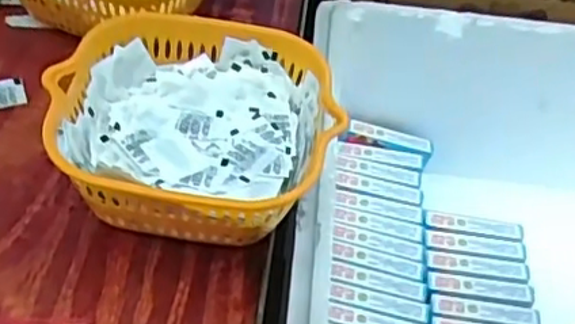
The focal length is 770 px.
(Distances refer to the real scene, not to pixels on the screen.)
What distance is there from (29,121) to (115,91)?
0.213 ft

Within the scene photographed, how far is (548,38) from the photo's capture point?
71.8cm

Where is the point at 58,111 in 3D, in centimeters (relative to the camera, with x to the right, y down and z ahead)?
(-11.3, -2.5, 38.0)

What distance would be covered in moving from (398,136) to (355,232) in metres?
0.136

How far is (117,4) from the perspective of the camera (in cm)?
45.5

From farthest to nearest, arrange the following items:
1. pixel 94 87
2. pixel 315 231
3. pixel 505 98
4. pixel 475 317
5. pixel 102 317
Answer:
pixel 505 98, pixel 475 317, pixel 315 231, pixel 94 87, pixel 102 317

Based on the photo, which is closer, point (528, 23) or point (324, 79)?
point (324, 79)

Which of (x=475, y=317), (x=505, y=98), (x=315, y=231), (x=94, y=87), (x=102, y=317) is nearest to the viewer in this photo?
(x=102, y=317)

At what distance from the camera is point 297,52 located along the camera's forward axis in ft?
1.423

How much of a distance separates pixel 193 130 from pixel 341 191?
13.58 inches

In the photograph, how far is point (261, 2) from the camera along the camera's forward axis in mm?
560

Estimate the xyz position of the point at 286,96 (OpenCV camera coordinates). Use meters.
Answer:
(0.000, -0.037, 0.445)

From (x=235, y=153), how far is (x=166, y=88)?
0.062 m

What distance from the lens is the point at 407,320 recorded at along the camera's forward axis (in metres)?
0.649

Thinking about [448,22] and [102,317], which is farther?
[448,22]

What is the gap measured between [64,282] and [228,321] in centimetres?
8.4

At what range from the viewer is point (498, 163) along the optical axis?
32.80 inches

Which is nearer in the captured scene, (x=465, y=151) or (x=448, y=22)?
(x=448, y=22)

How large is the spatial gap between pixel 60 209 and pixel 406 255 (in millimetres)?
371

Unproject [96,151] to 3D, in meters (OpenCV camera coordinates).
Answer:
(-0.101, -0.006, 0.408)

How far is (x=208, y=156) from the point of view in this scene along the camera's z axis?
40.3cm

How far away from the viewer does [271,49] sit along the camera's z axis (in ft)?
1.444

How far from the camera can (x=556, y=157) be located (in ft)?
2.683
